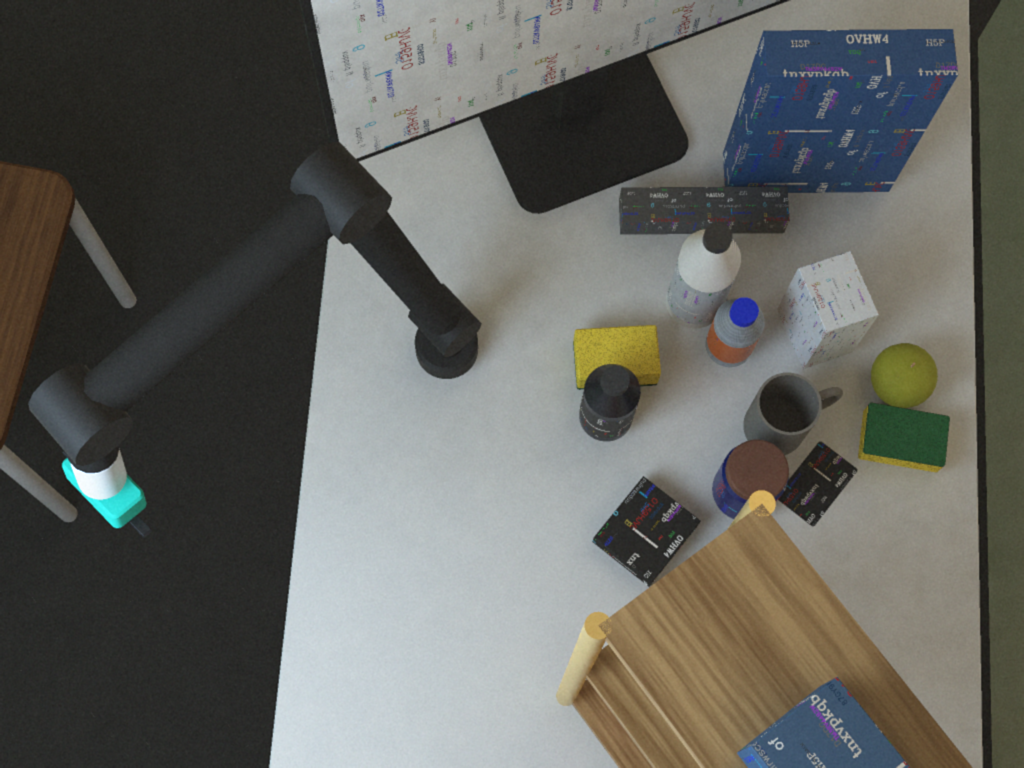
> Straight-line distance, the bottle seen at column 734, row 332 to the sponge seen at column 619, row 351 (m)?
0.13 metres
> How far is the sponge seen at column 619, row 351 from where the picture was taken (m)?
1.78 metres
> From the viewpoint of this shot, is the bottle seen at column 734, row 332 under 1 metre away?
nope
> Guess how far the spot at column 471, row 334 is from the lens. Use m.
1.72 metres
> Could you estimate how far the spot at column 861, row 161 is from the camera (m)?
1.80 metres
